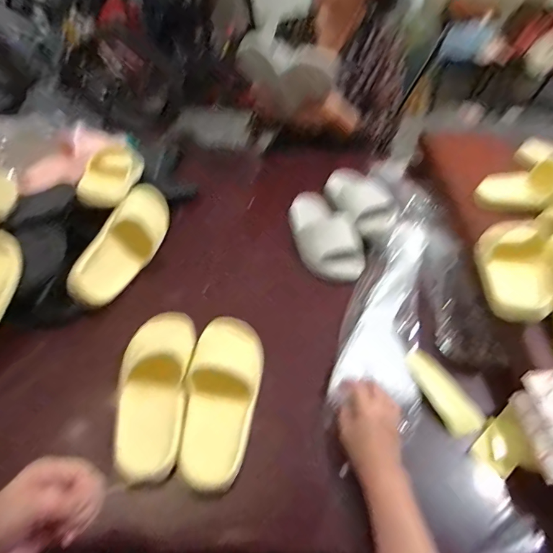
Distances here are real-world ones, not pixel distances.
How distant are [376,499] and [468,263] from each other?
19.45 inches

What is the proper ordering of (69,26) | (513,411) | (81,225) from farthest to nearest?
(69,26) > (81,225) > (513,411)

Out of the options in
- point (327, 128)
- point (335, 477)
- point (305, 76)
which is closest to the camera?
point (335, 477)

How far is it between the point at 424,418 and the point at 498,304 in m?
0.22

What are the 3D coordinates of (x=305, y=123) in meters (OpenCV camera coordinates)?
(0.084, -0.448, 1.129)

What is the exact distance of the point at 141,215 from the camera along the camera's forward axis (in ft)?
2.35

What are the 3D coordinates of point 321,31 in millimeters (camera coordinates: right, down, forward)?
(135, -734, 1159)

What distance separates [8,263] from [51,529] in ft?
1.42

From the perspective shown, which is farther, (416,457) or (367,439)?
(416,457)

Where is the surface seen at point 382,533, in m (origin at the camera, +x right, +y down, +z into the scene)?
(0.119, 0.290, 0.437)

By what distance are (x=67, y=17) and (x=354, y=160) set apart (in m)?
2.05

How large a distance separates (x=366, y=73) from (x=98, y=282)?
3.211ft

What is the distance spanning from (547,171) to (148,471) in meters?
0.93

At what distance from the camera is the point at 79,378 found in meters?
0.64

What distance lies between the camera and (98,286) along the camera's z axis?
2.191ft

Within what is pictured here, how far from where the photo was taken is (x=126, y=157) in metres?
0.82

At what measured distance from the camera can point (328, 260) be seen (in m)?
0.78

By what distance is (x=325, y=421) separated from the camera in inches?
21.39

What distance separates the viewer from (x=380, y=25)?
1.12 meters

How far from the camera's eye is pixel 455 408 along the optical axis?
57.2cm

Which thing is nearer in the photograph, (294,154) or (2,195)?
(2,195)

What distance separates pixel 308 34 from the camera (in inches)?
46.72

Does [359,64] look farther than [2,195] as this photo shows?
Yes
